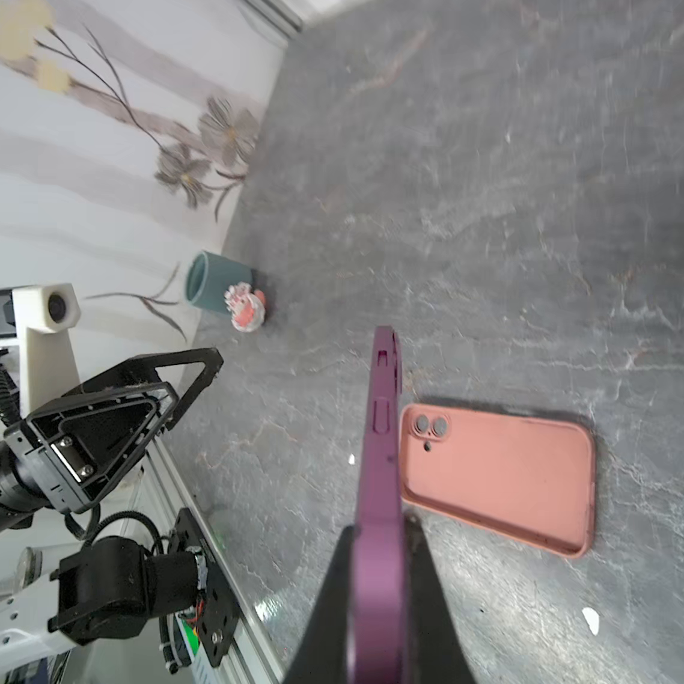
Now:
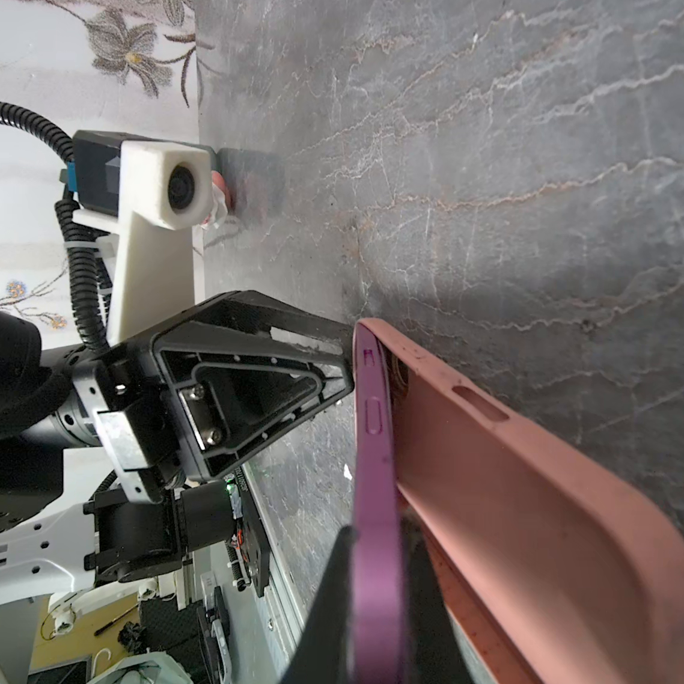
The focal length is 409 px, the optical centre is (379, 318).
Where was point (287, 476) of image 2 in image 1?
[289, 541]
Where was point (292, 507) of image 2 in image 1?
[290, 567]
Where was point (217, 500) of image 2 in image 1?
[187, 571]
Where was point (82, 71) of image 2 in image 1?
[144, 177]
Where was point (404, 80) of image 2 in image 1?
[462, 314]
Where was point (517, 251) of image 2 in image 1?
[518, 411]
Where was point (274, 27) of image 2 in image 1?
[356, 234]
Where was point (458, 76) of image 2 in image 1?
[495, 328]
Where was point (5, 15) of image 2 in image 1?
[103, 128]
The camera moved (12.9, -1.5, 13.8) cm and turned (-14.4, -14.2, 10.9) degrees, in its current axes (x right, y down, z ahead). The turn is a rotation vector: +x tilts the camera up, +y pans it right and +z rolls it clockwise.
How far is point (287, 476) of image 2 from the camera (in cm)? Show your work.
Same point in image 1: (289, 541)
Lens distortion: small, but non-square pixels can throw off triangulation
Depth by eye ≈ 34.4 cm
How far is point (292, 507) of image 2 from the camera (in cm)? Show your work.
Same point in image 1: (290, 567)
Lens distortion: small, but non-square pixels can throw off triangulation
Depth by eye ≈ 33.9 cm
